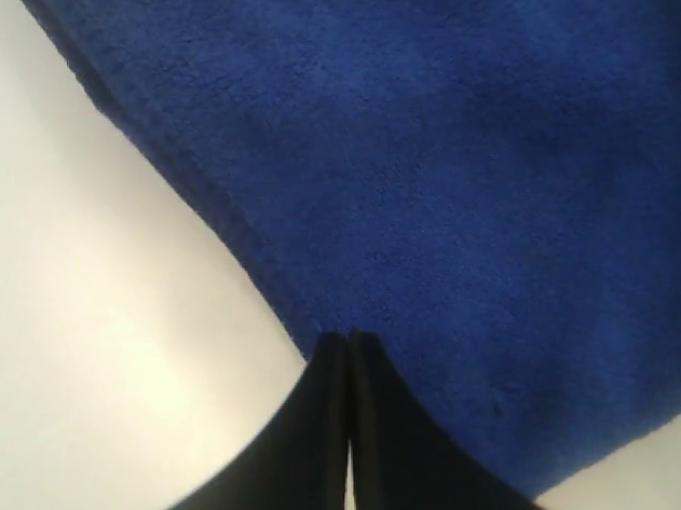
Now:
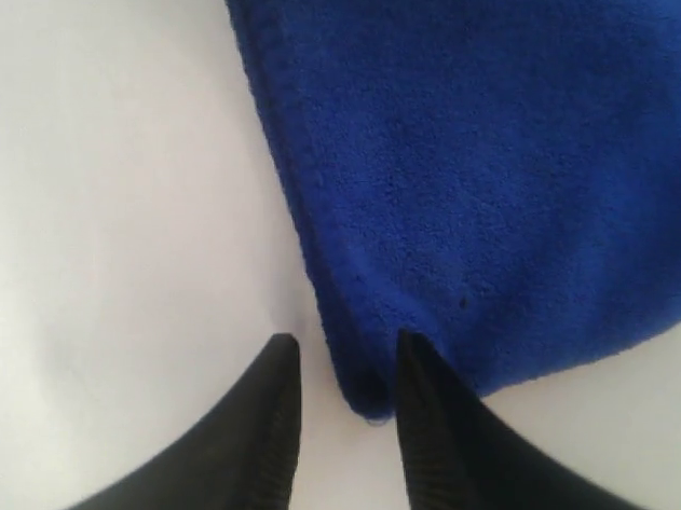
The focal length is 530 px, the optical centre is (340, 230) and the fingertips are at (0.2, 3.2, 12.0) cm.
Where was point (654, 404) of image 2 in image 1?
out of view
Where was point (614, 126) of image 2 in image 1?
[594, 194]
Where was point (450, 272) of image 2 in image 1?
[471, 379]
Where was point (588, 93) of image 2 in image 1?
[554, 173]
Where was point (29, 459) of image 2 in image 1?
out of view
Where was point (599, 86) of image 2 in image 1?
[563, 164]
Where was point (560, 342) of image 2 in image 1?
[609, 426]
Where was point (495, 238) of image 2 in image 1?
[508, 334]
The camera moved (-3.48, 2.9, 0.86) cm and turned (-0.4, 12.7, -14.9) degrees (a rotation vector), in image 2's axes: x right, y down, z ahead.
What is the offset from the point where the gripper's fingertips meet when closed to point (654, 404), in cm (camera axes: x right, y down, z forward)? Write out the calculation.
In image 1: out of view, so can't triangulate
Estimated depth: about 15.5 cm
Right of the camera = (x - centre x) * depth / focal length = (654 - 340) * 15.5 / 530 = 9.2 cm
Down from the camera = (y - centre y) * depth / focal length = (404 - 230) * 15.5 / 530 = 5.1 cm
From the fingertips = (right, down, depth) - fingertips = (9.2, 5.1, 15.5) - (0.2, 3.2, 12.0) = (9.0, 1.9, 3.5) cm
Between the fingers? no
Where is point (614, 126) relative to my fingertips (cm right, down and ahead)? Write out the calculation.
In image 1: (594, 194)
Lens distortion: small
With the camera's turn undone = (594, 194) rotated by (0.4, -12.7, 14.9) degrees = (464, 240)
Parallax in x = 464 - 614 = -150 px
Pixels from centre = 464 - 340 = 124 px
Depth = (focal length * move right - pixels from centre * move ahead) / parallax = (530 * (-3.48) - 124 * 0.86) / (-150) = (-1844.4 - 106.64) / (-150) = -1951.04 / (-150) = 13.0 cm
Right of the camera = (x - centre x) * depth / focal length = (614 - 340) * 13.0 / 530 = 6.7 cm
Down from the camera = (y - centre y) * depth / focal length = (126 - 230) * 13.0 / 530 = -2.6 cm
From the fingertips = (right, down, depth) - fingertips = (6.7, -2.6, 13.0) - (0.2, 3.2, 12.0) = (6.5, -5.8, 1.0) cm
Between the fingers? no
